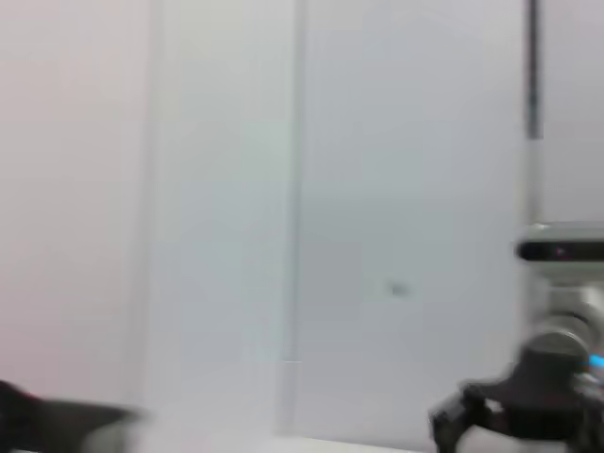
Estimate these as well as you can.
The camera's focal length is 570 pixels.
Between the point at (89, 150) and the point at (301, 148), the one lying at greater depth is the point at (301, 148).
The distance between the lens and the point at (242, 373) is 77 cm.
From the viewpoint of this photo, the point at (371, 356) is 90 cm away.
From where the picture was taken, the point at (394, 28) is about 91 cm away.
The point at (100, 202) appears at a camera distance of 57 cm.
